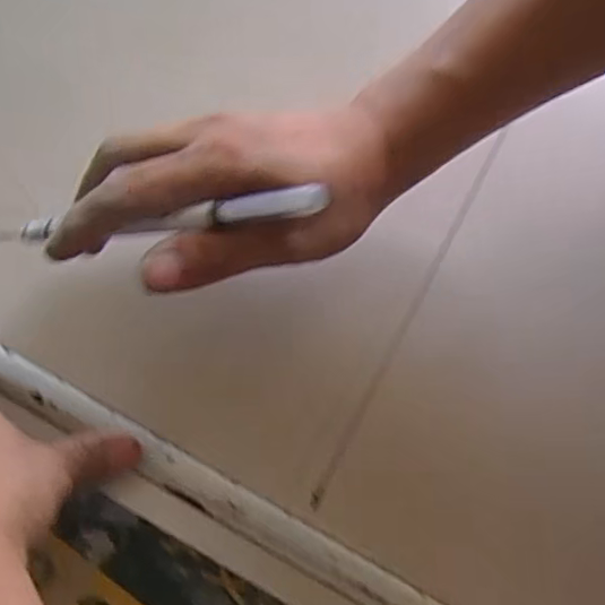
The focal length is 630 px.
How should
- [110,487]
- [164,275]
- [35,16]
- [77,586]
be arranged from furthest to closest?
[35,16] → [77,586] → [110,487] → [164,275]

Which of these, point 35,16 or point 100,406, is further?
point 35,16

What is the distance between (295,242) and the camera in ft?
0.900

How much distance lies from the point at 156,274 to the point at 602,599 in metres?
0.291

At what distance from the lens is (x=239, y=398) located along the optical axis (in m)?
0.352

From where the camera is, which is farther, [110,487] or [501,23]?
[110,487]

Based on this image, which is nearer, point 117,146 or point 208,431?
point 117,146

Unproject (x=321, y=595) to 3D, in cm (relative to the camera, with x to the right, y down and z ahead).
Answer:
(1.0, 15.3, 33.1)

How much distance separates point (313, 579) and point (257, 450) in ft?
0.237

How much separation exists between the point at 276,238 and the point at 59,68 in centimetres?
29.8

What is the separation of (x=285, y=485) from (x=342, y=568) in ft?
0.166

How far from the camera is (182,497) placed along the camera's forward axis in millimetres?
334

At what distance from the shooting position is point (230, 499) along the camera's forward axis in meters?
0.336

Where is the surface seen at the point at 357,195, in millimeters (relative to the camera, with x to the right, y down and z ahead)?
(24, -48, 284)

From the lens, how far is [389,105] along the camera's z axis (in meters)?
0.288

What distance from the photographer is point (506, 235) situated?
45.2cm

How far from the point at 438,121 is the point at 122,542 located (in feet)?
0.975

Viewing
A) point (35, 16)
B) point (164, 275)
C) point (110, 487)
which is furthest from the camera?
point (35, 16)

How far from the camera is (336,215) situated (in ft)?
0.922

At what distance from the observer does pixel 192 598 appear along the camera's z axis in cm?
37.3

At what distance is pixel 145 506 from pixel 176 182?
0.580 feet

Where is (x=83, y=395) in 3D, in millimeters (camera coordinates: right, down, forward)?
(-121, 51, 340)

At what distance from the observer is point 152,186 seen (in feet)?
0.846
